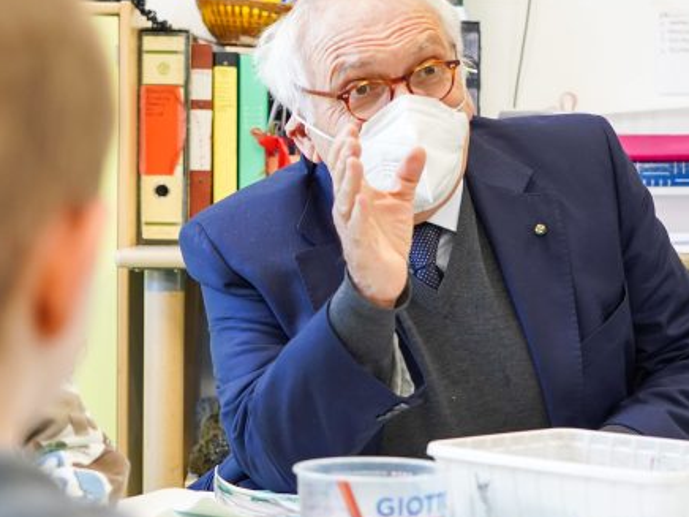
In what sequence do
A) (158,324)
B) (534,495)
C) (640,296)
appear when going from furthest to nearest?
(158,324), (640,296), (534,495)

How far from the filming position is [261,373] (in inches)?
56.0

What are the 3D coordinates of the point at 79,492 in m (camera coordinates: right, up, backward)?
(-0.20, -0.17, -1.00)

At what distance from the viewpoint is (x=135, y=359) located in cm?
273

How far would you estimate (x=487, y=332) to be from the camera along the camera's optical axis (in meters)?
1.49

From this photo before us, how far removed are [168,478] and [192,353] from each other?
0.42 meters

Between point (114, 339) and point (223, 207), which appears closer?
point (223, 207)

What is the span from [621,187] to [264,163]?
123cm

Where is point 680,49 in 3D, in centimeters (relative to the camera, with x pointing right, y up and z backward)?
(74, 46, -301)

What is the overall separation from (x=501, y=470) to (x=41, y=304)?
18.4 inches

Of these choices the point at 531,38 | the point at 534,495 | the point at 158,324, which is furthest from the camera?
the point at 531,38

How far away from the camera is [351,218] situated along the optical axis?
1335 mm

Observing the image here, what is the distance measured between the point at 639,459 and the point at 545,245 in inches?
21.1

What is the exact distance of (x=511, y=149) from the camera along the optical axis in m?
1.61

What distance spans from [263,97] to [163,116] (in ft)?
0.67

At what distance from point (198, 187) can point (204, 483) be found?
50.2 inches

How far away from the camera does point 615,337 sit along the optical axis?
4.89ft

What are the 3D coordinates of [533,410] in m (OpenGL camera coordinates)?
(0.20, -0.16, -1.48)

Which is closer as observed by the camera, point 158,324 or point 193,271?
point 193,271

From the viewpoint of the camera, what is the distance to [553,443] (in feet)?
3.41

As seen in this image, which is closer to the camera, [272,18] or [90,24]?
[90,24]

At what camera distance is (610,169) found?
5.23 ft

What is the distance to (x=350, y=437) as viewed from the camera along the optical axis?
1.33 meters
